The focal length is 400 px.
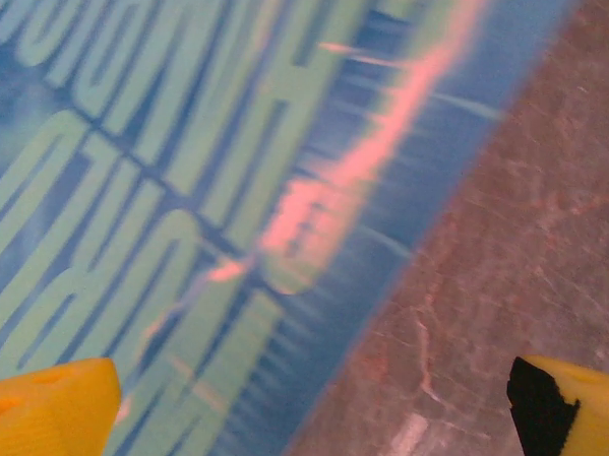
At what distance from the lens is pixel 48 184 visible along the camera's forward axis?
7.40 inches

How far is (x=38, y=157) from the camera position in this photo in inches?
7.49

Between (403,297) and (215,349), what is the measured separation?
9.6cm

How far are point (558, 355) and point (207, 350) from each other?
181 millimetres

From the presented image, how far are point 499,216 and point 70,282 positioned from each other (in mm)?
222

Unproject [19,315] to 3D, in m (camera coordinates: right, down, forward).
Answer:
(-0.124, 0.038, 0.173)

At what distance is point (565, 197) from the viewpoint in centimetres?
23.4

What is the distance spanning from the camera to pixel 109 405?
0.092 metres

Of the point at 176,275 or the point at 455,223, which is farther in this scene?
the point at 455,223

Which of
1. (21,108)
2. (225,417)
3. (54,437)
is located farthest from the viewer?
(21,108)

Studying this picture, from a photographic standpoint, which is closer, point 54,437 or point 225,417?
point 54,437

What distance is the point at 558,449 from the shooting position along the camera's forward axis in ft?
0.245

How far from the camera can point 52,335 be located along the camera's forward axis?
173 millimetres

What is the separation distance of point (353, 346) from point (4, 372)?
0.152 metres

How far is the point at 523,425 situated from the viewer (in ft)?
0.285

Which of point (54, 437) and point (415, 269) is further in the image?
point (415, 269)

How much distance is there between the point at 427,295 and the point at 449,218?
0.045 metres

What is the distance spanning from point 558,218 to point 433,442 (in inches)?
5.67

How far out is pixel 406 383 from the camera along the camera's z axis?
0.193 meters

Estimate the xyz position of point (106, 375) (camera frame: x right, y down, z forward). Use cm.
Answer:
(-4.5, 3.4, 9.1)

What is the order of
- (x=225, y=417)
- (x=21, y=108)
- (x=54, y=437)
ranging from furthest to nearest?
(x=21, y=108) → (x=225, y=417) → (x=54, y=437)

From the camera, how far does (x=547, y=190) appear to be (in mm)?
233

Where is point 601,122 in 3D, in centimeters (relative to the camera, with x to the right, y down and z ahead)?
(19.0, -6.8, 25.2)
